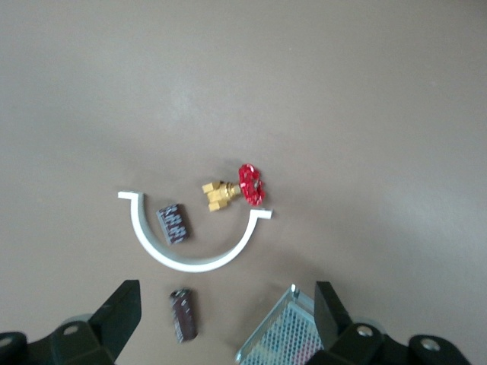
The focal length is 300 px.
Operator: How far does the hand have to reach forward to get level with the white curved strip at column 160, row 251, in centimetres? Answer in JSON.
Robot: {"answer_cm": 22.0}
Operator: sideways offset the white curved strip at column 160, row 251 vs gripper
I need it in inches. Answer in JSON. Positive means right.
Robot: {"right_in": -4.0}
